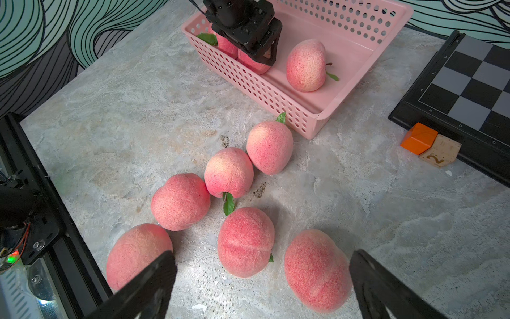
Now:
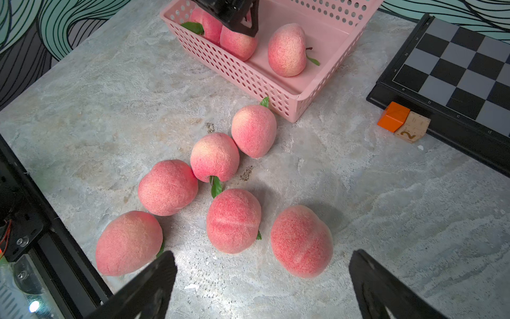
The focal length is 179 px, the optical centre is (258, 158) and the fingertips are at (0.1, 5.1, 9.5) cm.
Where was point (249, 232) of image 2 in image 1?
[262, 256]
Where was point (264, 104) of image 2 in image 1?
[281, 119]
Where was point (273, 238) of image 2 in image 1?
[288, 265]
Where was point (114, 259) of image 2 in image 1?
[124, 275]
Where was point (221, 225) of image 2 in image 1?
[234, 247]
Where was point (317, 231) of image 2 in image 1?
[336, 263]
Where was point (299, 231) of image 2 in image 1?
[316, 262]
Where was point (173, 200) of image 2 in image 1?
[185, 216]
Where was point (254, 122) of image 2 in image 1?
[271, 139]
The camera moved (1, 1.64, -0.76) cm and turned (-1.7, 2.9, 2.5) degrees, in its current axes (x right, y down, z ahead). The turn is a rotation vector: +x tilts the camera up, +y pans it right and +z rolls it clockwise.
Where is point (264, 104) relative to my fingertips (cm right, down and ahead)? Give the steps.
Same point in image 1: (281, 119)
Lens distortion: small
Corrected for the turn = (281, 119) rotated by (1.7, -2.9, -2.5) degrees = (270, 113)
Disparity in y = 113 - 104 = 9 px, too small to triangulate
Depth by eye: about 31.2 cm
Right of the camera: about 1.1 cm
Down from the camera: about -8.8 cm
Offset = (right, down, depth) - fingertips = (1.1, -8.8, 31.2) - (0.1, 5.1, 9.5) = (1.0, -13.9, 21.7) cm
Between the fingers? no
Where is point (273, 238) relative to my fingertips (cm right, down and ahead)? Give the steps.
Same point in image 1: (288, 265)
Lens distortion: small, but non-square pixels can throw off triangulation
Depth by eye: about 21.7 cm
Right of the camera: about 1.9 cm
Down from the camera: about 9.1 cm
Offset = (right, down, depth) - fingertips = (1.9, 9.1, 21.7) - (0.1, 5.1, 9.5) = (1.8, 4.0, 12.2) cm
Between the fingers? no
